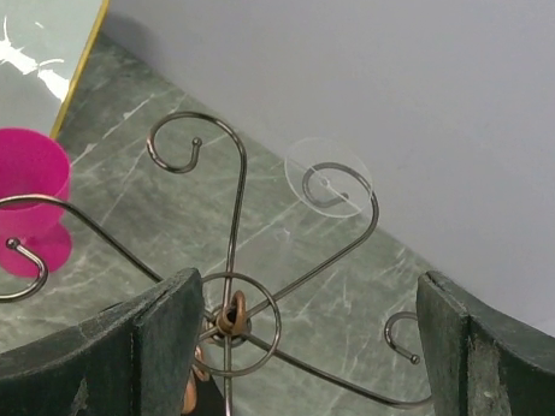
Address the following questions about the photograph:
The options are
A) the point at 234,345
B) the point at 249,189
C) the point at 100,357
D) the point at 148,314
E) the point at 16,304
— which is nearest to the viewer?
the point at 100,357

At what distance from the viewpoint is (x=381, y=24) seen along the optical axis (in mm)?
496

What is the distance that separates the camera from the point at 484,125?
509 mm

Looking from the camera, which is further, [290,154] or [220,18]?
[290,154]

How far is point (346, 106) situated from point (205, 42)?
20.7 cm

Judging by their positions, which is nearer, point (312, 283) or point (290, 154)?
point (312, 283)

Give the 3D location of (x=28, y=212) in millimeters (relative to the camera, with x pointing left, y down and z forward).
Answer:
(205, 4, 412)

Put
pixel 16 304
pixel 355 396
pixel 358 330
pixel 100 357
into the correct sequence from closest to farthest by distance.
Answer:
pixel 100 357, pixel 16 304, pixel 355 396, pixel 358 330

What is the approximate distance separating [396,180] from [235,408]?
13.88 inches

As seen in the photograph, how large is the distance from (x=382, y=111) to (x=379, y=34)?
98mm

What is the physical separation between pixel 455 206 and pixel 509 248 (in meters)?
0.094

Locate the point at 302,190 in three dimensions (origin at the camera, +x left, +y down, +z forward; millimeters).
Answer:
(-37, -25, 685)

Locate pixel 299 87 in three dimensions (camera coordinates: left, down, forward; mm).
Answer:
(-29, -155, 613)

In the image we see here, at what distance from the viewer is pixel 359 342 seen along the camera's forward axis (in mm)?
620

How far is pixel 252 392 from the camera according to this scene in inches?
21.62

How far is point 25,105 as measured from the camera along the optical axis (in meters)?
0.582

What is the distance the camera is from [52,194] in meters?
0.477

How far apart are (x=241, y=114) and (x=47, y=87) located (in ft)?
0.809

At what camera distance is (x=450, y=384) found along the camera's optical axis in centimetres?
10.4

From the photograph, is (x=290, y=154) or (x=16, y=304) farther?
(x=290, y=154)

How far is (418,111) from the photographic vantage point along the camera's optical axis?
21.43 inches

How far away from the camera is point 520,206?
55.3 cm

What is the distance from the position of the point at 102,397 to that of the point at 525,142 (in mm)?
523
